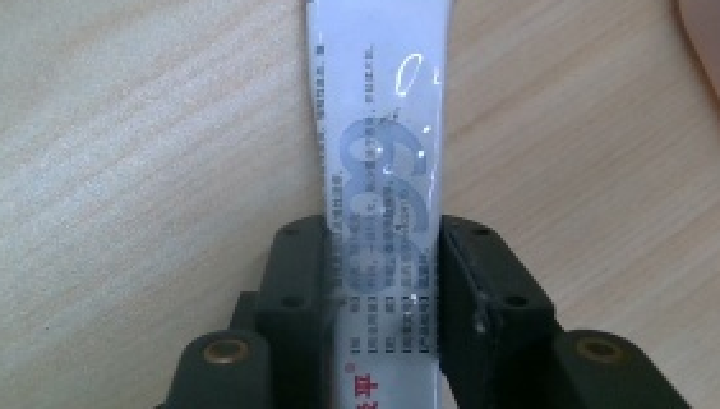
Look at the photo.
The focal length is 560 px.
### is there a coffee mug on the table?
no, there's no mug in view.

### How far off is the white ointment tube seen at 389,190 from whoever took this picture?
92 millimetres.

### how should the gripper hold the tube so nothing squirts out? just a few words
gently, without squeezing hard

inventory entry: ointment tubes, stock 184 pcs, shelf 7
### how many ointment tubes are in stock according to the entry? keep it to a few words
184 pcs

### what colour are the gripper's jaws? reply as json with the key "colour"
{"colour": "black"}

